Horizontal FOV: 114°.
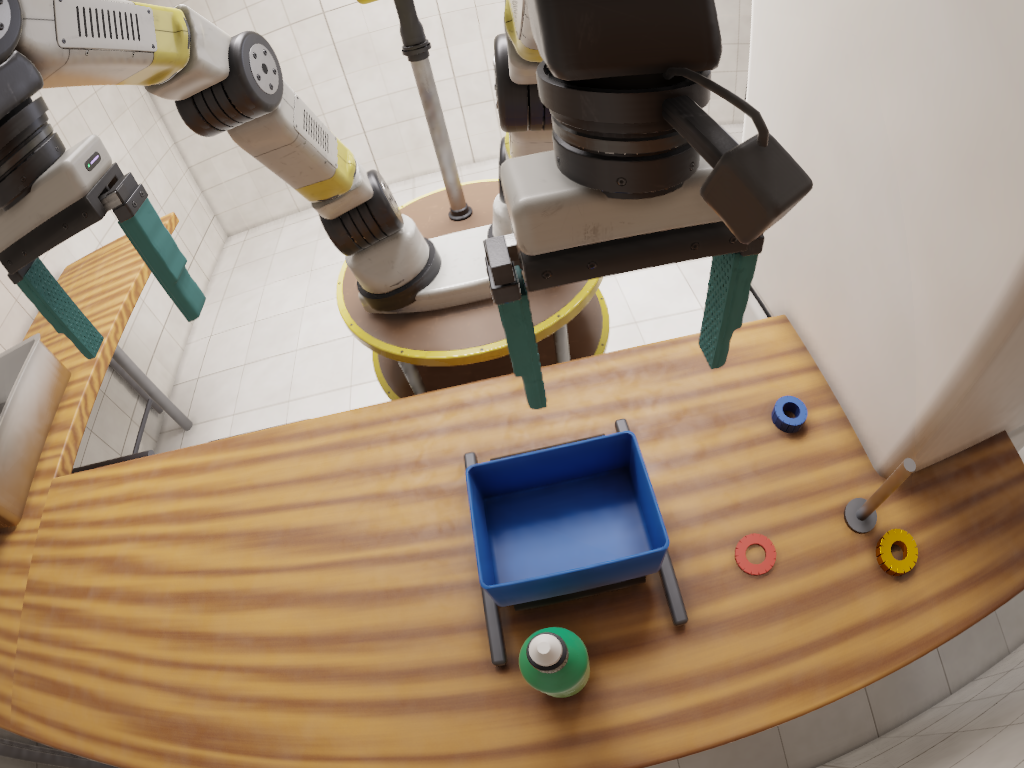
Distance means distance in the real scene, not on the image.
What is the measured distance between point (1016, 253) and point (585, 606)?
61.2 cm

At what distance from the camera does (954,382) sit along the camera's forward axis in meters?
0.428

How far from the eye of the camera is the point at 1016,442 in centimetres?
68.9

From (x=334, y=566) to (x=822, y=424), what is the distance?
0.739 m

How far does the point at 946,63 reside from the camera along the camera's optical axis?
0.988 feet

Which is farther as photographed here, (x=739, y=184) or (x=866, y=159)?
(x=866, y=159)

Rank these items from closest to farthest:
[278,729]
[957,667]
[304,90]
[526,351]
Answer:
1. [526,351]
2. [278,729]
3. [957,667]
4. [304,90]

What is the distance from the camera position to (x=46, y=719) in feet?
1.676

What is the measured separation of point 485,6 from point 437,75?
494 millimetres

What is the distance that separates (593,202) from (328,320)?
235.2cm

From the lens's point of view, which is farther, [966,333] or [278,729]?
[278,729]

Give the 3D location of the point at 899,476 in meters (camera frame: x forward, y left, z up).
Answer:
(0.471, -0.448, -0.107)

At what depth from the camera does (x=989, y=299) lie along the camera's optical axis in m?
0.349

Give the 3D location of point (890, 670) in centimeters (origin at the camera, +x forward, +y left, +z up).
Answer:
(44.7, -47.0, -35.6)

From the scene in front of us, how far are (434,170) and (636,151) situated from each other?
3.191 metres

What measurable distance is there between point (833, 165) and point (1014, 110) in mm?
314

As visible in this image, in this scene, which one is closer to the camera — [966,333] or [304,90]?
[966,333]

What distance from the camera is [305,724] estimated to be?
0.526 meters

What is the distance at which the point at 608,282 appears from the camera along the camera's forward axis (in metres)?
2.205

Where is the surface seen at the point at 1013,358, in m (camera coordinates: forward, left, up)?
(0.385, -0.568, 0.029)

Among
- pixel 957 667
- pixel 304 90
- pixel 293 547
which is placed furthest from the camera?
pixel 304 90

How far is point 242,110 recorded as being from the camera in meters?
0.441

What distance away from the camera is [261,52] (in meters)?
0.435
